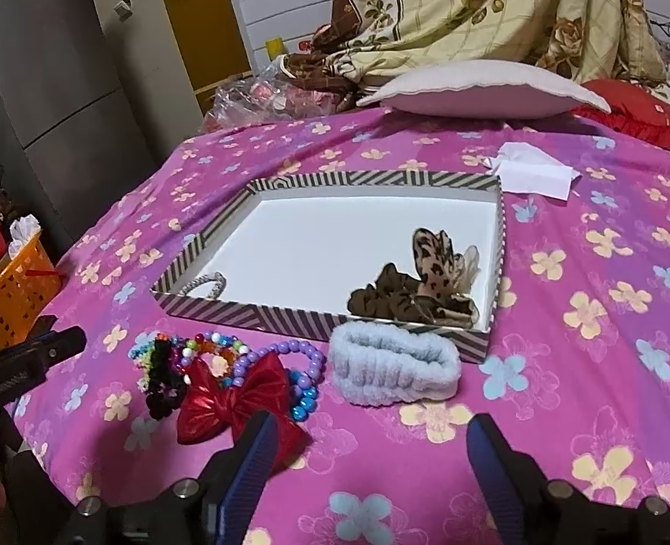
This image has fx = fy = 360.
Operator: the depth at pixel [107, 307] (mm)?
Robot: 423 millimeters
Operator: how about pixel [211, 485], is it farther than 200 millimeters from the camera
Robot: no
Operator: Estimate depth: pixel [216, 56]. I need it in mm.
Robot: 1253 millimeters
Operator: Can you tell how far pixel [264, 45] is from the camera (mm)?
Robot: 1168 millimeters
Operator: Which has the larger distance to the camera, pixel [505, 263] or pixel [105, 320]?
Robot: pixel [105, 320]
